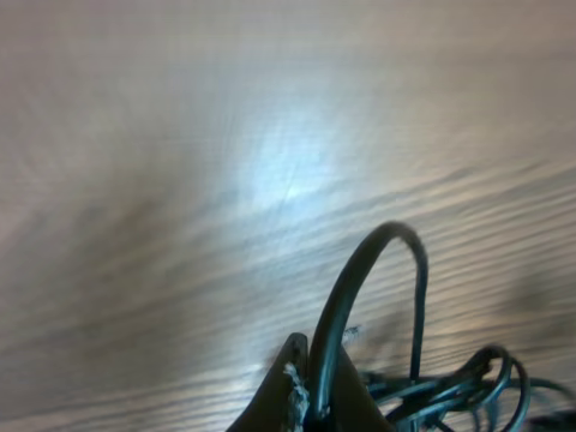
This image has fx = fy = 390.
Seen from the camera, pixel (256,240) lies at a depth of 27.0 centimetres.
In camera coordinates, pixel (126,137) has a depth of 25.6 centimetres.
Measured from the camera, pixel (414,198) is 29.0 centimetres away.
